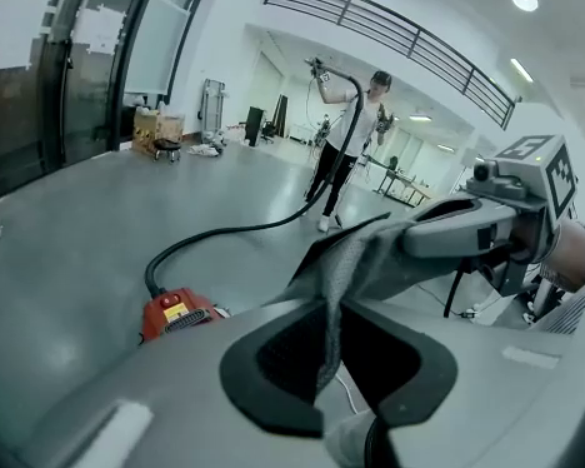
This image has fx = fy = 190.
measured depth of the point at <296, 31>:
2.48m
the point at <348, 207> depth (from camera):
2.69m
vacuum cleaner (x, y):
<180, 314>
